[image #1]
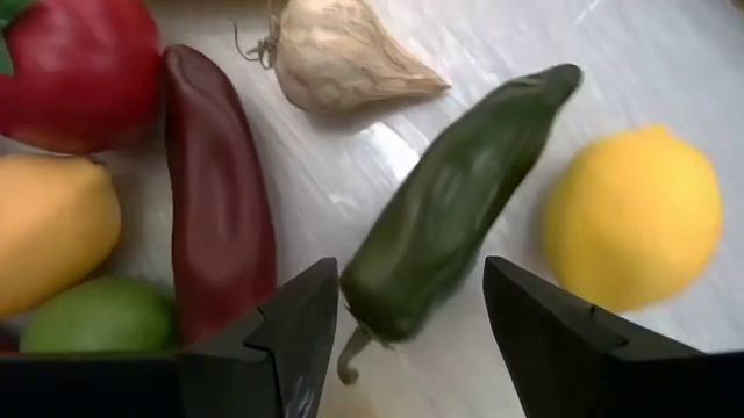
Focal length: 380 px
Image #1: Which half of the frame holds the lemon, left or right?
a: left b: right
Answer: b
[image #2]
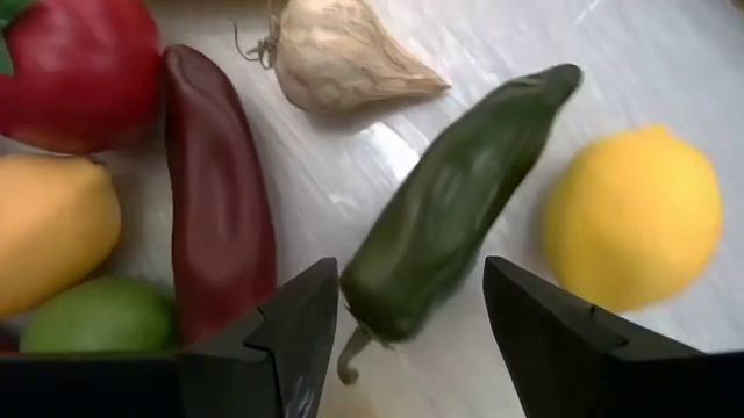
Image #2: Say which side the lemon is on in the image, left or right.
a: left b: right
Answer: b
